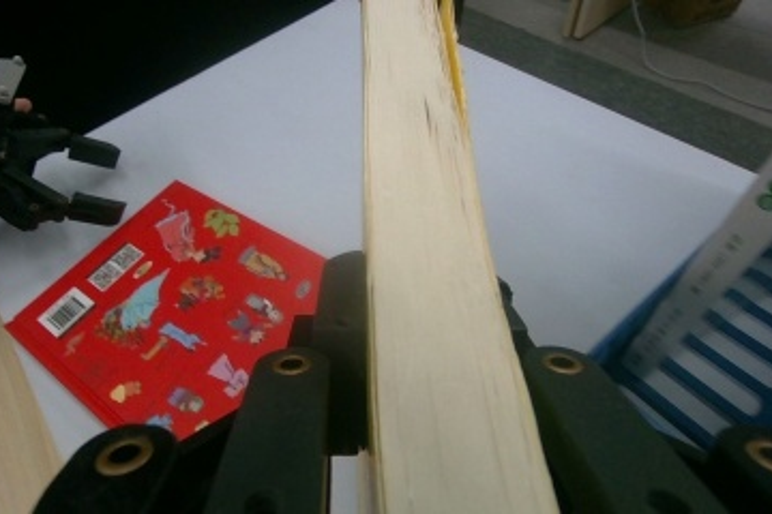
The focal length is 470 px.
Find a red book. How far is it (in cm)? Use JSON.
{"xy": [181, 311], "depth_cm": 33.3}
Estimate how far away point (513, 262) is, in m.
0.337
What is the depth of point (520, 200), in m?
0.371
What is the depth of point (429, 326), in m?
0.071
